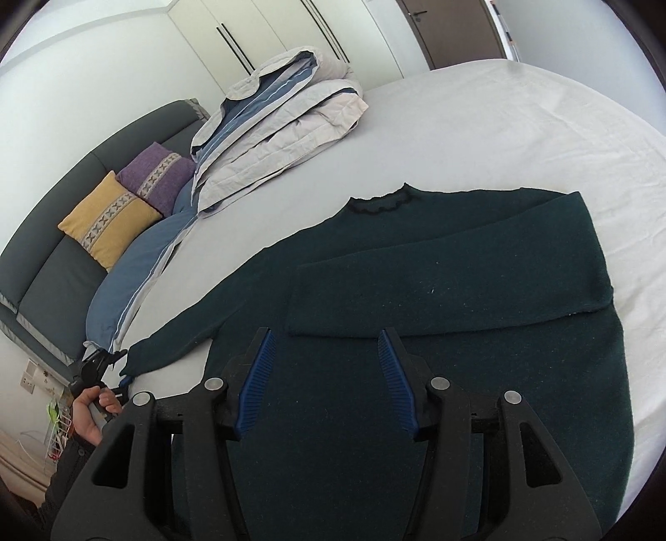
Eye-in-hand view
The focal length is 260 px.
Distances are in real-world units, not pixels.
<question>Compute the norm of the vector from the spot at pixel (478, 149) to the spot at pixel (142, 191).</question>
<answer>My estimate is 1452 mm.</answer>
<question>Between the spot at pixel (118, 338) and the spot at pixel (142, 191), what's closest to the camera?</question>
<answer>Going with the spot at pixel (118, 338).</answer>
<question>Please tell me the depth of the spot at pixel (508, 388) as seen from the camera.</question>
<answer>It's roughly 153 mm from the lens.</answer>
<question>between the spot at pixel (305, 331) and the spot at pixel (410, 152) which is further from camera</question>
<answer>The spot at pixel (410, 152) lies farther out.</answer>
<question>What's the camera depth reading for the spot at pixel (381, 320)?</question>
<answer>The spot at pixel (381, 320) sits about 264 mm away.</answer>
